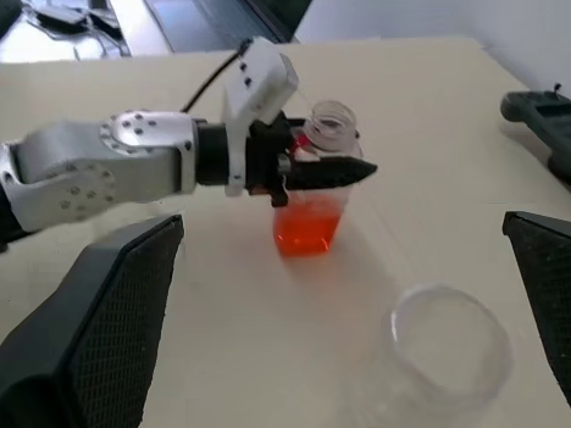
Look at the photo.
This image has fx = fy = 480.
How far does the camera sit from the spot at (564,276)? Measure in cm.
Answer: 8.2 centimeters
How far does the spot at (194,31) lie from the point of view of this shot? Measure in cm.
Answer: 99.7 centimeters
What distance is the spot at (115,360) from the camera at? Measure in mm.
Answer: 71 millimeters
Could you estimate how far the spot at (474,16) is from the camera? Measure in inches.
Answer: 33.1 inches
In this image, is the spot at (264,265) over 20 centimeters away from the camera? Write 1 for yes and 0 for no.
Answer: 1
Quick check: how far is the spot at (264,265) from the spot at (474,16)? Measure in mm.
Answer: 672 millimeters
